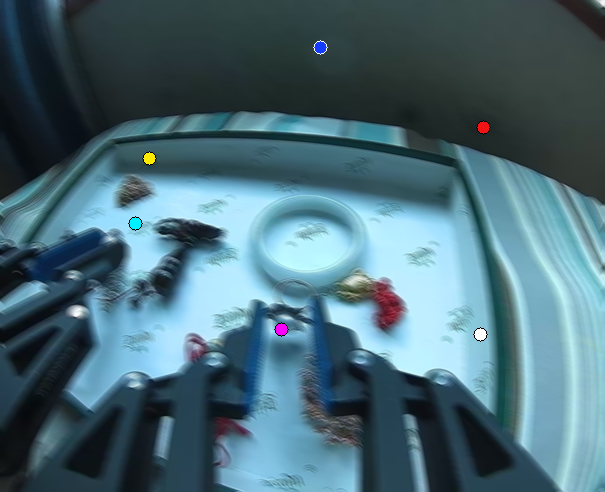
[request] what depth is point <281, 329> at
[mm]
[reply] 117 millimeters
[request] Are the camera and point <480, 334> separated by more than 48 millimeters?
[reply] yes
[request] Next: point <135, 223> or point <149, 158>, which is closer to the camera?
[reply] point <135, 223>
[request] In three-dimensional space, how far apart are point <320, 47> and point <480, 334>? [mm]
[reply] 535 millimeters
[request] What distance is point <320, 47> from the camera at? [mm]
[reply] 417 millimeters
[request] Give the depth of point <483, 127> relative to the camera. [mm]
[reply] 454 millimeters
